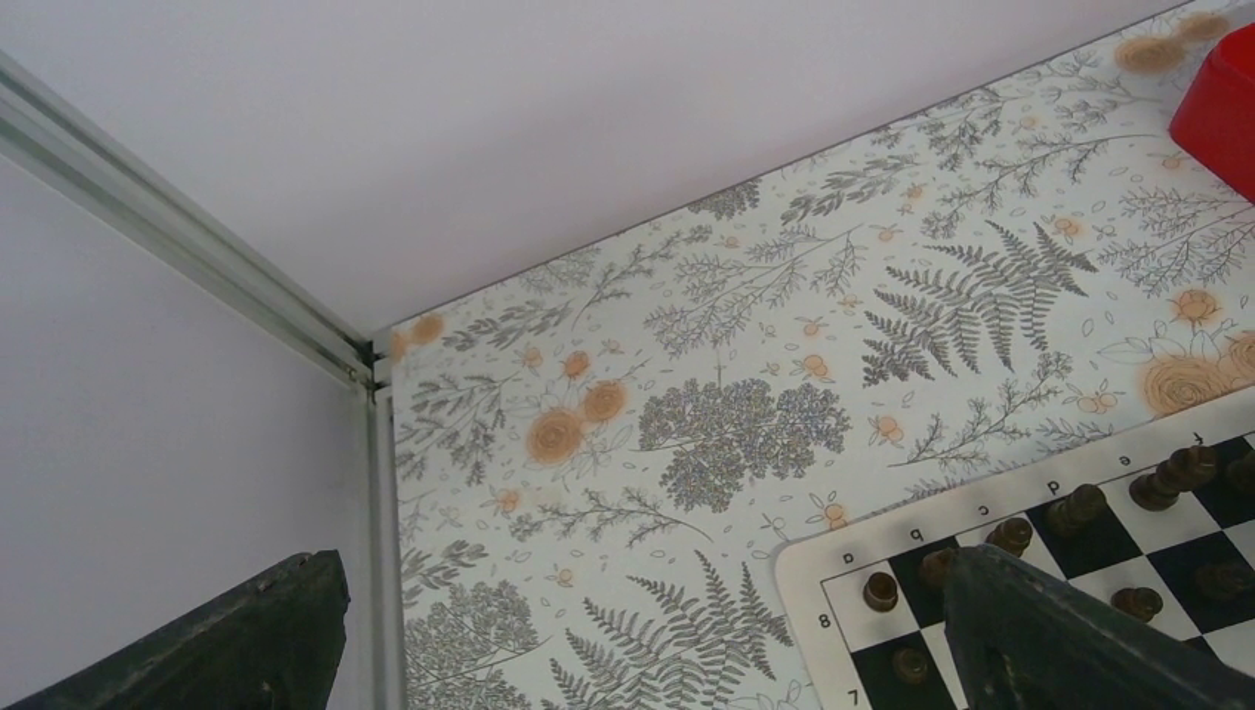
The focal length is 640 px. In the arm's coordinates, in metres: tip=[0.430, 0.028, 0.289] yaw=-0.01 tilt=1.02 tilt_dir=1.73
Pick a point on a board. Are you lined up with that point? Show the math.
Board: pixel (1143, 548)
Going straight down, the gripper lands at: (793, 701)
Offset right in the image ≈ 0.176 m
Offset up in the image ≈ 0.061 m
Image right, in the arm's axes = (cos(yaw), sin(yaw)) = (cos(-0.01), sin(-0.01)) = (1.000, -0.010)
Image up, in the arm's axes = (-sin(yaw), cos(yaw)) = (0.010, 1.000)
Move = offset right × image right + offset up × image up = 0.176 × (1.000, -0.010) + 0.061 × (0.010, 1.000) = (0.177, 0.059) m
Goal = tip + move = (0.430, 0.028) + (0.177, 0.059) = (0.607, 0.087) m
Length of the move = √(0.177² + 0.059²) = 0.187 m
Lined up (within 0.02 m)? 0.187 ≥ 0.02, so no
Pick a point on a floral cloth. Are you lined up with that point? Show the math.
Floral cloth: pixel (952, 299)
Going straight down, the gripper lands at: (793, 701)
Offset right in the image ≈ 0.129 m
Offset up in the image ≈ 0.219 m
Image right, in the arm's axes = (cos(yaw), sin(yaw)) = (cos(-0.01), sin(-0.01)) = (1.000, -0.010)
Image up, in the arm's axes = (-sin(yaw), cos(yaw)) = (0.010, 1.000)
Move = offset right × image right + offset up × image up = 0.129 × (1.000, -0.010) + 0.219 × (0.010, 1.000) = (0.131, 0.218) m
Goal = tip + move = (0.430, 0.028) + (0.131, 0.218) = (0.561, 0.246) m
Length of the move = √(0.131² + 0.218²) = 0.254 m
Lined up (within 0.02 m)? 0.254 ≥ 0.02, so no
